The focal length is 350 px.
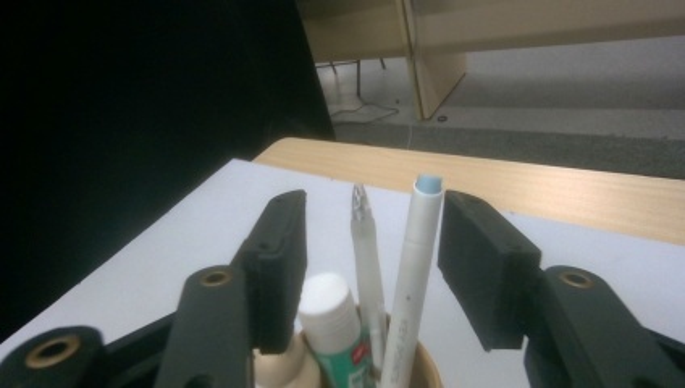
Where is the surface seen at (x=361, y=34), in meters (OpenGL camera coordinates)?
(0.090, 0.751, -1.652)

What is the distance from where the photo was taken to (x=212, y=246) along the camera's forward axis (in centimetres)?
38.1

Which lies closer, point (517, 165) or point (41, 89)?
point (517, 165)

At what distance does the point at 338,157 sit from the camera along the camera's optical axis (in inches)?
19.16

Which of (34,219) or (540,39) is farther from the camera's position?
(540,39)

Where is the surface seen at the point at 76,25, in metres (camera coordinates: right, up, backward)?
(-0.561, 0.358, -0.738)

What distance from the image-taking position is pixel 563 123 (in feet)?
4.91

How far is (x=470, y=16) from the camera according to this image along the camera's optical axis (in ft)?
4.59

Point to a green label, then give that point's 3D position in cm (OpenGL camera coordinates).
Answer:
(344,367), at (0.1, -7.9, -15.9)

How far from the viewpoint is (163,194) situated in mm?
914

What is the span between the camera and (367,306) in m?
0.16

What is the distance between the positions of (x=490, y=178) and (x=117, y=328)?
0.39 meters

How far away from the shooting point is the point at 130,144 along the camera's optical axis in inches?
32.95

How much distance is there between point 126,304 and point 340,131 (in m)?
1.71

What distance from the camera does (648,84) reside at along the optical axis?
155.0cm

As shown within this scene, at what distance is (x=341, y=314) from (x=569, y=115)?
1752mm

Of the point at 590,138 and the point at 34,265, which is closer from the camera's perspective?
the point at 34,265

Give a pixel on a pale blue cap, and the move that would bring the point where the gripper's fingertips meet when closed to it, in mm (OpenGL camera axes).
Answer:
[428,185], offset (24, 10, -19)

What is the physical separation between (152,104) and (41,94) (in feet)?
0.72

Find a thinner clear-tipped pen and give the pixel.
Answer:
(367,267)
